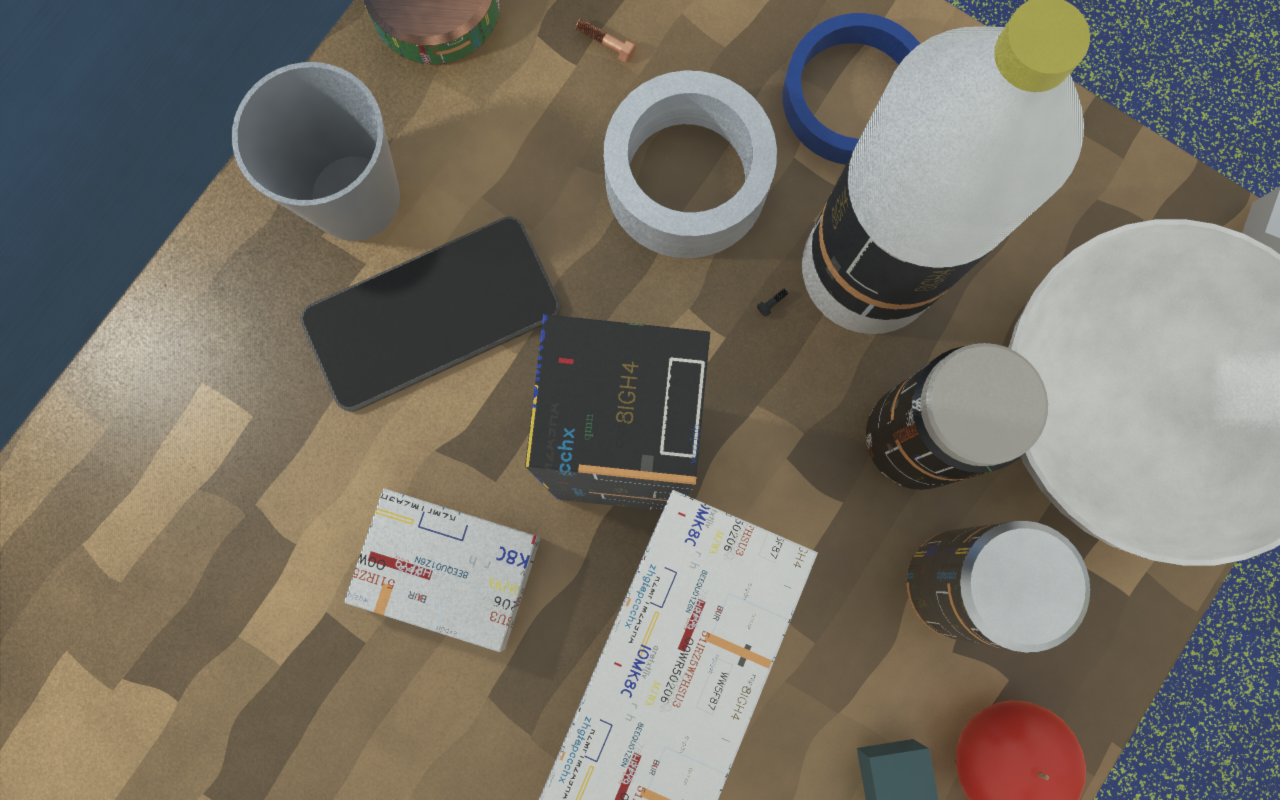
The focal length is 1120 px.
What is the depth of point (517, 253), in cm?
70.9
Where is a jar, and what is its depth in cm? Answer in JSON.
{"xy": [958, 417], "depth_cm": 55.8}
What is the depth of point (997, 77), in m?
0.427
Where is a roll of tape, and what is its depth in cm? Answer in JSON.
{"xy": [699, 109], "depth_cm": 70.6}
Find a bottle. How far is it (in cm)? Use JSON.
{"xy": [949, 165], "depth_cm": 46.5}
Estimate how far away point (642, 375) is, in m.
0.488
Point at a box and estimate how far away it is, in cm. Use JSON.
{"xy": [617, 411], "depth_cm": 48.6}
